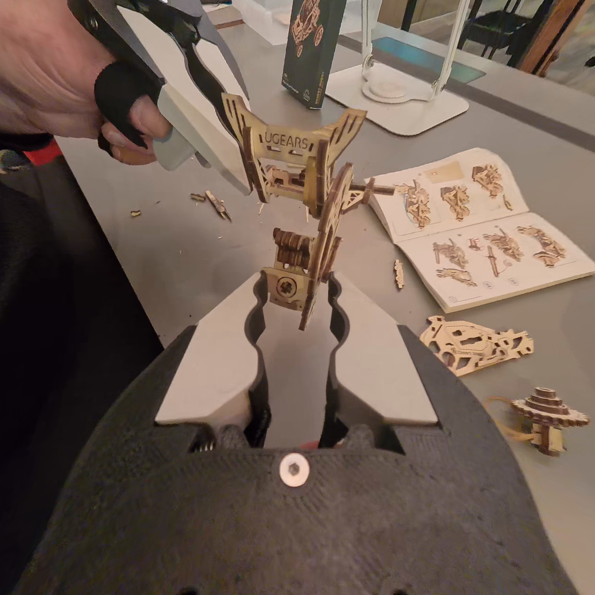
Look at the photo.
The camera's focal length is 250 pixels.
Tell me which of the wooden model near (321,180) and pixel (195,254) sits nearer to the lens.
The wooden model near (321,180)
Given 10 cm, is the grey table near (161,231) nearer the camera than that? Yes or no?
No
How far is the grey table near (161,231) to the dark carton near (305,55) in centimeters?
33.4 cm
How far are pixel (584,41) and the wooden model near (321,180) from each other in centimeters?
432.7 cm
